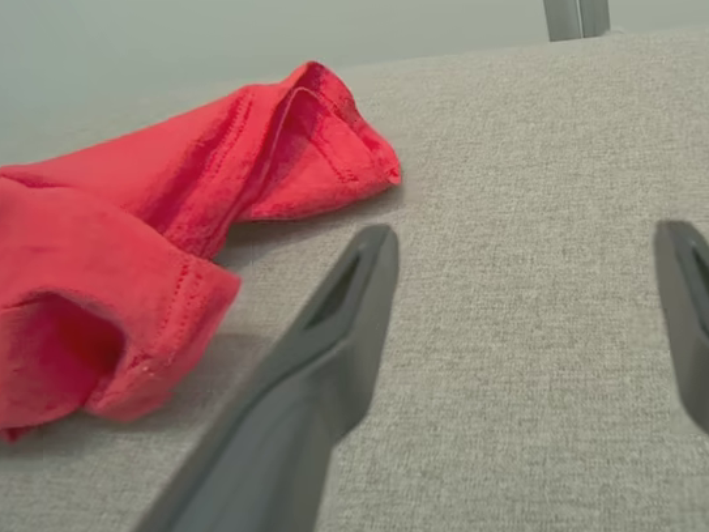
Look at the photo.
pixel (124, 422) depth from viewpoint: 250 mm
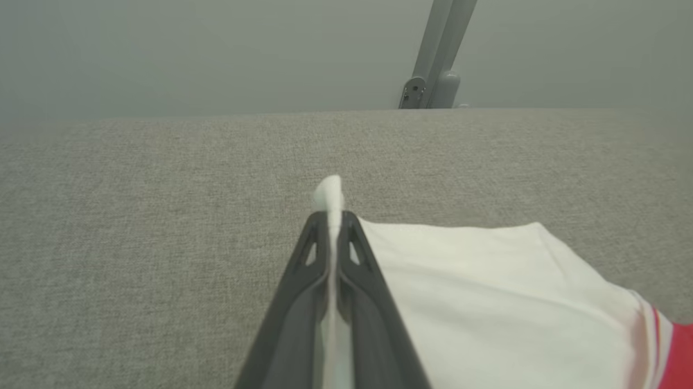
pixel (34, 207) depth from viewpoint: 146 mm
